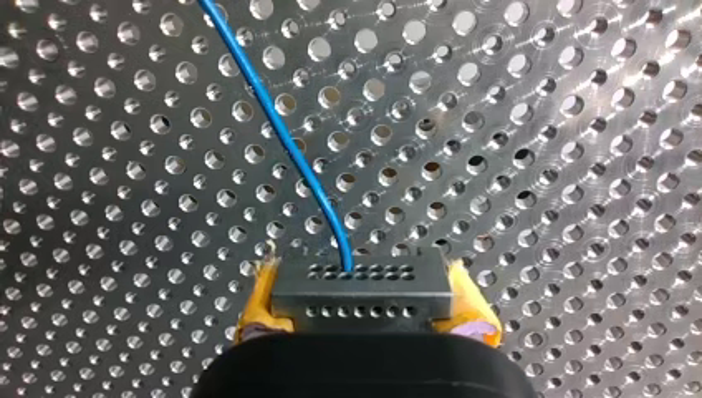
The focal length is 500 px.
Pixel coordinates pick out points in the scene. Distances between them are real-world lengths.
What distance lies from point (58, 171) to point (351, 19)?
0.161 meters

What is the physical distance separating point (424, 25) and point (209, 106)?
0.100 metres

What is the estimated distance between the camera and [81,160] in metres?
0.242

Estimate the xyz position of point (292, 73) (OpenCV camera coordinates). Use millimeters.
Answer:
(-26, -60, 215)

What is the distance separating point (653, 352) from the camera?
0.258 metres

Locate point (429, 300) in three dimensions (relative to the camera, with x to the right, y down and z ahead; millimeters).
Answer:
(17, 20, 111)

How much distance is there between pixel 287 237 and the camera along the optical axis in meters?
0.250

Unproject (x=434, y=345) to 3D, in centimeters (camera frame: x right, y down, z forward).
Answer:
(1.3, 2.1, 8.0)

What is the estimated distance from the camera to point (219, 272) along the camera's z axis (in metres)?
0.265

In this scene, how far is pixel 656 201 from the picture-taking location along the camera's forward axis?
223 mm

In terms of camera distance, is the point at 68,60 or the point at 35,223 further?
the point at 35,223

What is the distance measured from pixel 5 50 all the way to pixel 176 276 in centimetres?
13.1

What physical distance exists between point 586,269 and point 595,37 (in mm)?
107

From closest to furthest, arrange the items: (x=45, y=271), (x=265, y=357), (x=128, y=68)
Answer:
1. (x=265, y=357)
2. (x=128, y=68)
3. (x=45, y=271)

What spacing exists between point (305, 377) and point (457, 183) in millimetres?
170

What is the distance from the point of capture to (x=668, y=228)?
229 mm

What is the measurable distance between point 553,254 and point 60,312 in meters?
0.269

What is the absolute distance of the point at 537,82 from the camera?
0.207 metres

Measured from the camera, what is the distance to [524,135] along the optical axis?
216 millimetres

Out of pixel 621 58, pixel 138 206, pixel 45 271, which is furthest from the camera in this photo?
pixel 45 271

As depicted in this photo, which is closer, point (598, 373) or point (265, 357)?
point (265, 357)

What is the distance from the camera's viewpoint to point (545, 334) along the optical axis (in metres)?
0.259

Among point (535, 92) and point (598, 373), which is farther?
point (598, 373)
